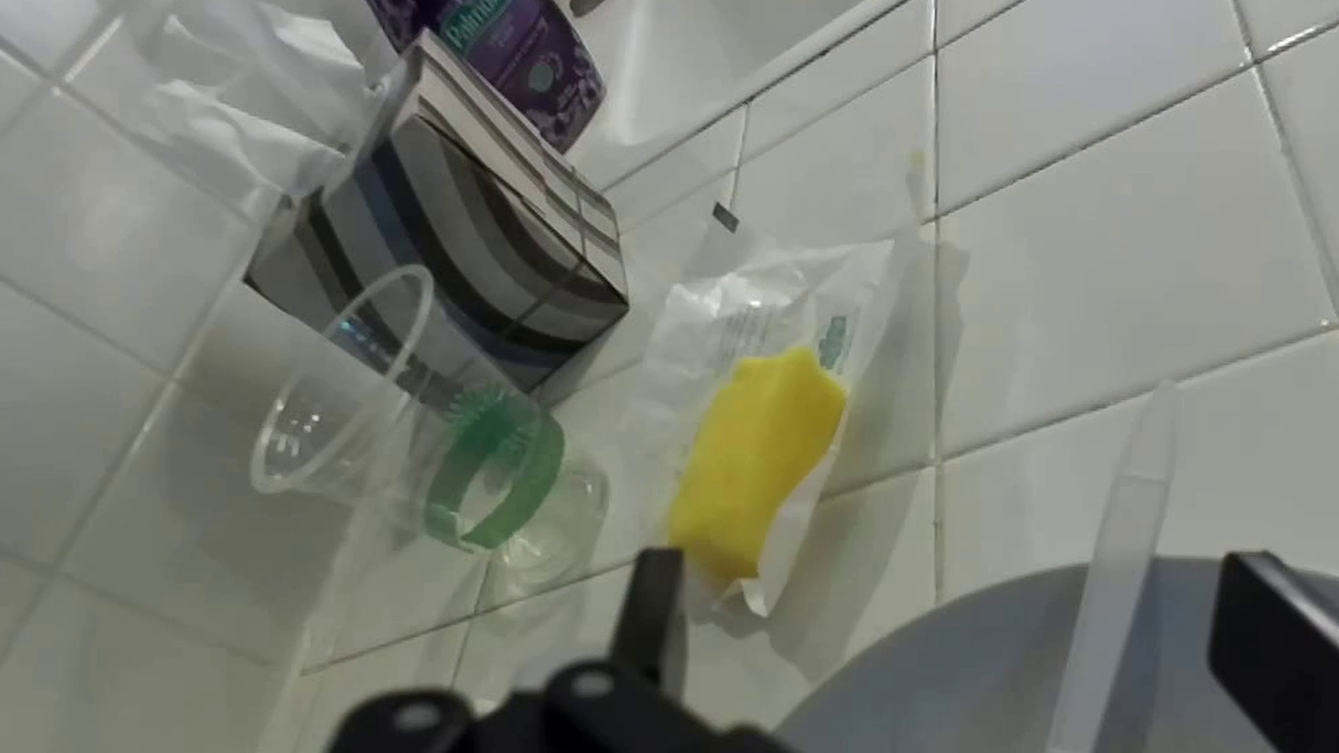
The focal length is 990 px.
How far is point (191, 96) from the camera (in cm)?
39.9
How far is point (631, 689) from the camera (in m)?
0.115
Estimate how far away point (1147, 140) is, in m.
0.321
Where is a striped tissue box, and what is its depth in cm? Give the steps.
Location: (462, 200)
Edge pixels: (350, 166), (579, 348)
Size in the image = sqrt((579 - 350)^2 + (348 - 166)^2) = 293 px
True size: about 12.7 cm
Distance from the camera = focal length * true size / size in the image = 990 * 12.7 / 293 = 42.9 cm
